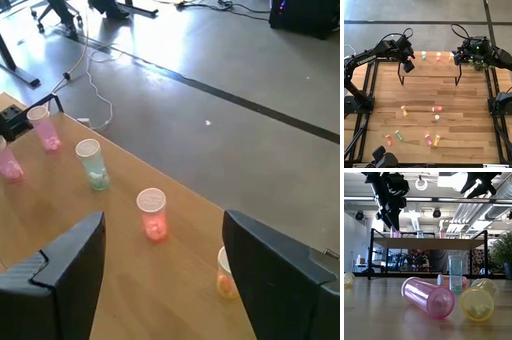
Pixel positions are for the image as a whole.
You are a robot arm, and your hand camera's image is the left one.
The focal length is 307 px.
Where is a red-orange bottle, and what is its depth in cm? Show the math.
Position in the image: (153, 212)
Edges: (142, 215), (166, 214)
Size in pixels = √((166 - 142)² + (215 - 214)²) = 24 px
True size ≈ 2.2 cm
Depth = focal length · true size / size in pixels = 307 · 2.2 / 24 = 28.1 cm
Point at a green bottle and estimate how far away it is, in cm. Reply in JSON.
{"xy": [92, 163], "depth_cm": 33.4}
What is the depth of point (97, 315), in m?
0.278
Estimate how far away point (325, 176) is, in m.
1.534
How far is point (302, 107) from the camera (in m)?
1.891
